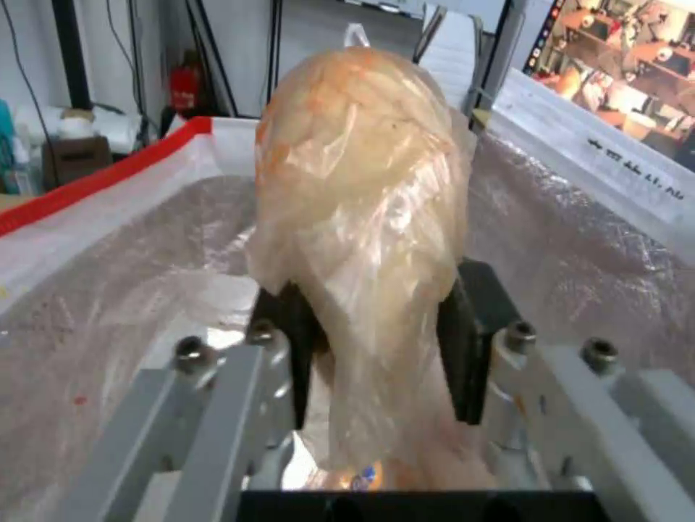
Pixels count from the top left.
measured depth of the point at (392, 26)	2.66 m
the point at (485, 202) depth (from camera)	0.27 m
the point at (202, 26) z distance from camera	2.22 m
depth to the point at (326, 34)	2.61 m
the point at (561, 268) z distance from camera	0.25 m
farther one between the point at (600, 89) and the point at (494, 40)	the point at (494, 40)
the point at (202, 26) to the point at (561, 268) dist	2.51 m
